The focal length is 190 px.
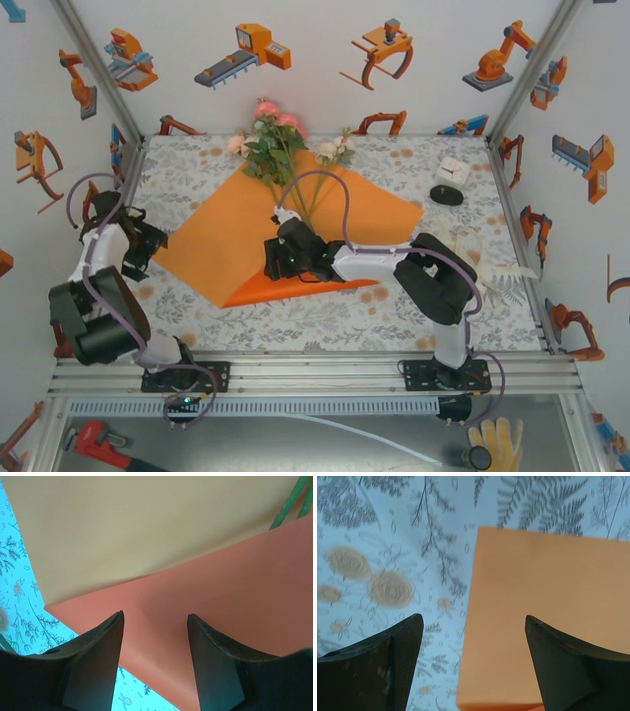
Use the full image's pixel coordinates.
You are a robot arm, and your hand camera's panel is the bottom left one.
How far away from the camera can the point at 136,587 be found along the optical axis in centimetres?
17.8

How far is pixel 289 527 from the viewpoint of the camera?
0.408 feet

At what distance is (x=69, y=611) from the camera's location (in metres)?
0.220

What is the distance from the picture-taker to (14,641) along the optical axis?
10.93 inches

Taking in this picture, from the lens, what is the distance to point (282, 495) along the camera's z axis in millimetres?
128

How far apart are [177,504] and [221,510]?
0.036m

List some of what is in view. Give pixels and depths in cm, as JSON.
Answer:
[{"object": "stem", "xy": [285, 509], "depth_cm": 12.7}]

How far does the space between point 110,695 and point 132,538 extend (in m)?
0.129

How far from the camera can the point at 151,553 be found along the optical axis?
173 mm

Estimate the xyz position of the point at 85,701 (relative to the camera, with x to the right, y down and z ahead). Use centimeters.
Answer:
(-2.8, 4.3, 7.5)

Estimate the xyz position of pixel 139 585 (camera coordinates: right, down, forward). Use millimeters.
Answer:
(-16, -7, 177)

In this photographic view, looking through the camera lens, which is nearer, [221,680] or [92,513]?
[221,680]

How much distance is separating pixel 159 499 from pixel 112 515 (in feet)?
0.165

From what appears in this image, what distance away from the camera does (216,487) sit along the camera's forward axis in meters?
0.144

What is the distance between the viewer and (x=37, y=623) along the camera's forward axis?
25.1 centimetres

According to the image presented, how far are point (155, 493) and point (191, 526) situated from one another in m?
0.044

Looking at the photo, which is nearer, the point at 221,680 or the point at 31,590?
the point at 221,680

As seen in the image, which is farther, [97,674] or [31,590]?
[31,590]
